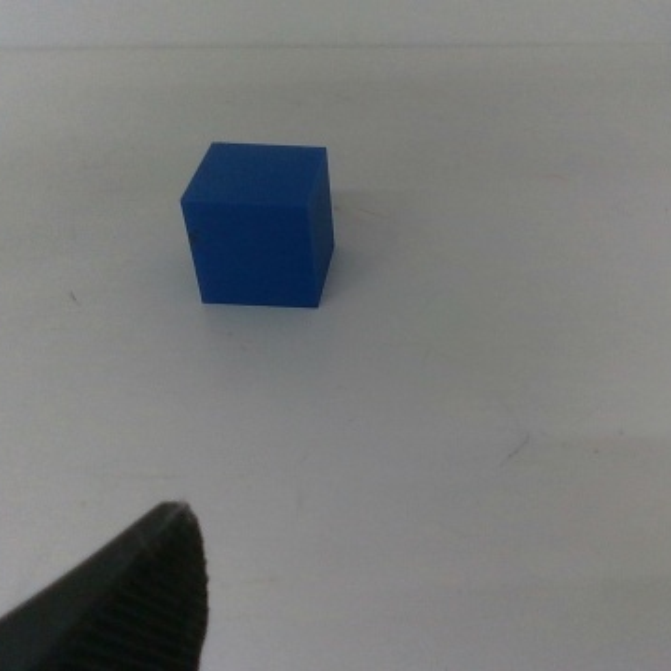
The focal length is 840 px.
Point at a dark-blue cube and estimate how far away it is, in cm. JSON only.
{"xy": [258, 222], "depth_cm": 33.9}
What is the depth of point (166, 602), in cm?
10.1
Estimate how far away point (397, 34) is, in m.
0.604
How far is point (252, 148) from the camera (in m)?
0.372
